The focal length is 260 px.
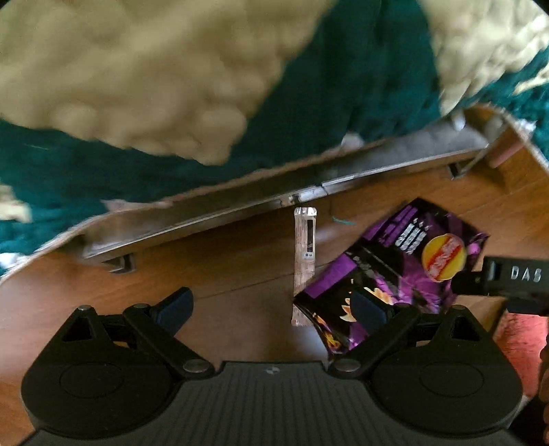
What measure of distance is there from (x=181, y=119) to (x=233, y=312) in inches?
11.15

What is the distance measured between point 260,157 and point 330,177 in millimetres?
134

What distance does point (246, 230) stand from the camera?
34.6 cm

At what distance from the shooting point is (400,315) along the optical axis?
88 mm

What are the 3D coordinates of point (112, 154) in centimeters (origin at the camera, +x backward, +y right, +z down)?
(-8.2, -6.2, -2.8)

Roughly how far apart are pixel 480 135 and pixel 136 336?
396mm

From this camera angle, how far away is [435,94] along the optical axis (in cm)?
9.4

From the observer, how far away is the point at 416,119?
0.383 feet

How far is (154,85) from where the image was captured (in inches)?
2.45

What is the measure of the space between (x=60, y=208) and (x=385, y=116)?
18.2cm

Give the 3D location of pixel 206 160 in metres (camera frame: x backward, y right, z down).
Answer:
(-0.110, -0.030, -0.030)

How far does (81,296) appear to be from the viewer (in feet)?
1.09

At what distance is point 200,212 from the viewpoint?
0.790 feet

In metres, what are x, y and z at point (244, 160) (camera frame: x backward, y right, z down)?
(-0.122, -0.014, -0.033)

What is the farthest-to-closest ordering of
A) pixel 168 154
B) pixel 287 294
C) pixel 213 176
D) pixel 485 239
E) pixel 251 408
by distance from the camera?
pixel 287 294
pixel 485 239
pixel 213 176
pixel 168 154
pixel 251 408

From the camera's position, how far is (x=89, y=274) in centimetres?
34.0

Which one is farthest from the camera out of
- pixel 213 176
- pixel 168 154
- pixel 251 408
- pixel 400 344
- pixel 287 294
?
pixel 287 294

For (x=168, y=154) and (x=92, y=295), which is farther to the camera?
(x=92, y=295)

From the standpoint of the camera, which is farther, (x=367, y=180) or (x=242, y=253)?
(x=242, y=253)

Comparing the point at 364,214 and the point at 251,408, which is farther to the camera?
the point at 364,214

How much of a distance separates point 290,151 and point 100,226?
9.15 inches

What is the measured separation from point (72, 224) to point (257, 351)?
263 millimetres

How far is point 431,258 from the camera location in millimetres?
251
